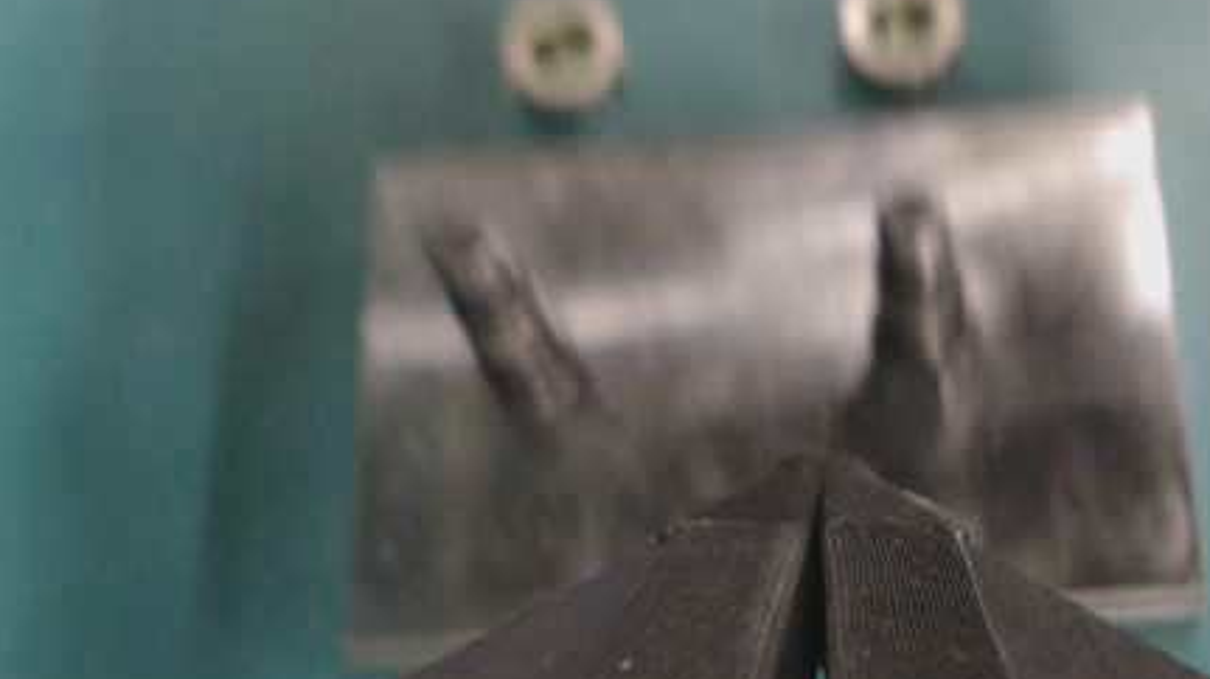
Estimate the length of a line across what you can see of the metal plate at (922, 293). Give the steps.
True size: about 14.8 cm
Edges: (360, 406), (1175, 356)
Size in pixels = sqrt((1175 - 360)^2 + (406 - 356)^2) = 817 px
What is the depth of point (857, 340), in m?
0.324
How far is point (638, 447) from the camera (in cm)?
32.0
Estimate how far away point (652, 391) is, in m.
0.323
